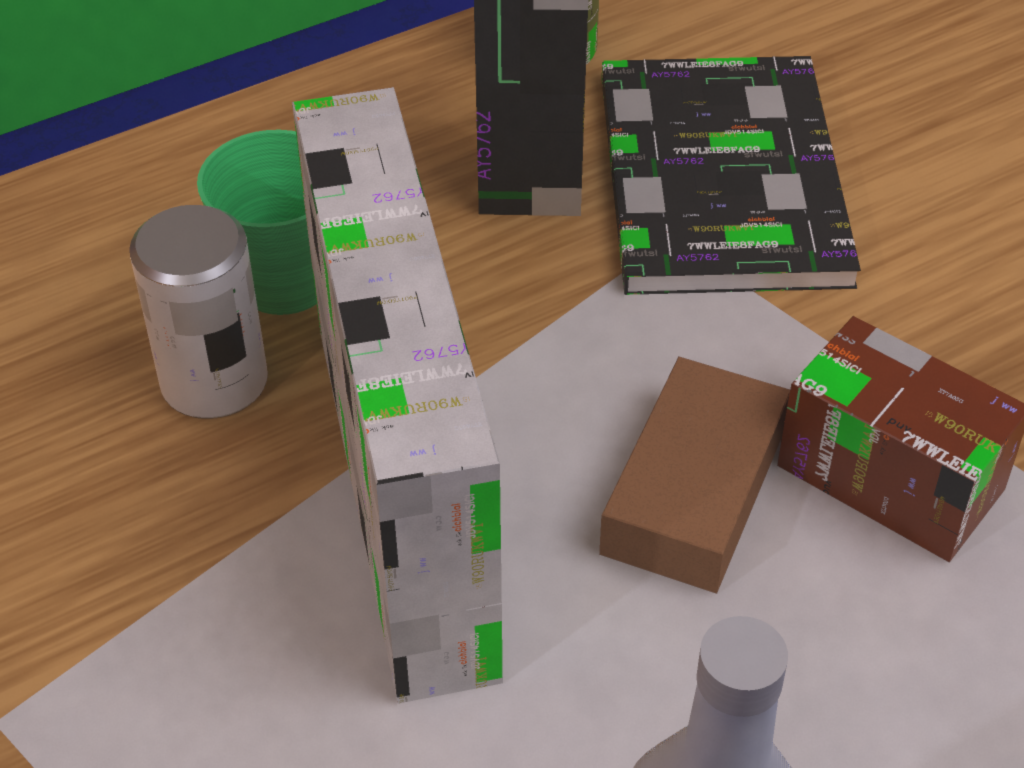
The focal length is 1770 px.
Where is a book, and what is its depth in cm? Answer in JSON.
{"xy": [725, 177], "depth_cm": 119.2}
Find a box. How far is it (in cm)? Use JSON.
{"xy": [694, 474], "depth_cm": 99.4}
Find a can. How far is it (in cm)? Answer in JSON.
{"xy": [200, 310], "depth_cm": 99.9}
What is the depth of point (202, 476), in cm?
104.3
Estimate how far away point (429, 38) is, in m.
1.32
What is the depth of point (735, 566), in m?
1.00
